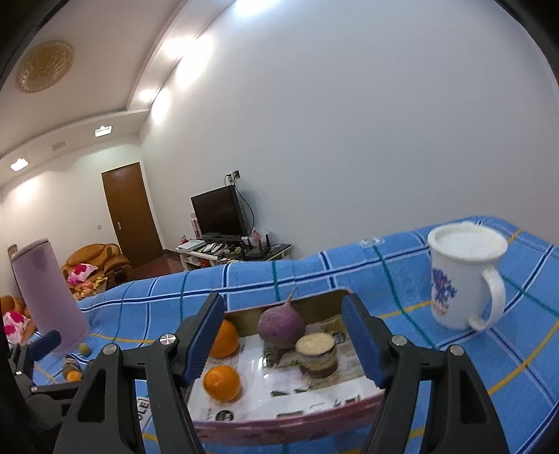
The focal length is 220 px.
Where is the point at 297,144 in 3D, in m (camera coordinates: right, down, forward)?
(0.100, -0.633, 1.304)

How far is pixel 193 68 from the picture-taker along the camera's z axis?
1692mm

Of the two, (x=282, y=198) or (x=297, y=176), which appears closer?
(x=297, y=176)

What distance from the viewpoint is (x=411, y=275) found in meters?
0.254

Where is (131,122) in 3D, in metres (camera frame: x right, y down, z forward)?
(-2.842, -2.233, 2.836)

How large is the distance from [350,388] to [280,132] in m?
1.486

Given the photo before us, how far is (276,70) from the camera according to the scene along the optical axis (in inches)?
45.61

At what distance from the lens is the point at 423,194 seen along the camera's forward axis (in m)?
0.907

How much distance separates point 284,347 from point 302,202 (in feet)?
4.269

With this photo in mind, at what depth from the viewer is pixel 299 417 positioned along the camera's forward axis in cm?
10.0

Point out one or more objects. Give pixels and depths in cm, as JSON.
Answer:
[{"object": "orange", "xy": [223, 383], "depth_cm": 15.6}, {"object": "root", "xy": [281, 325], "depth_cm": 20.5}, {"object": "white mug", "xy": [465, 276], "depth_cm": 14.3}, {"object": "tin", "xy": [280, 423], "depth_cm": 10.1}]

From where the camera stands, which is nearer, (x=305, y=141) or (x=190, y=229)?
(x=305, y=141)

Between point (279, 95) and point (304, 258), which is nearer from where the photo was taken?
point (304, 258)

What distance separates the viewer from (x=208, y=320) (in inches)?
3.64

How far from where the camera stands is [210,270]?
339mm

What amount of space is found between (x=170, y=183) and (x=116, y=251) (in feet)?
5.181

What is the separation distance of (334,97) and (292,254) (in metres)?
1.165

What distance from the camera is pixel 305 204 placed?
143.5 cm
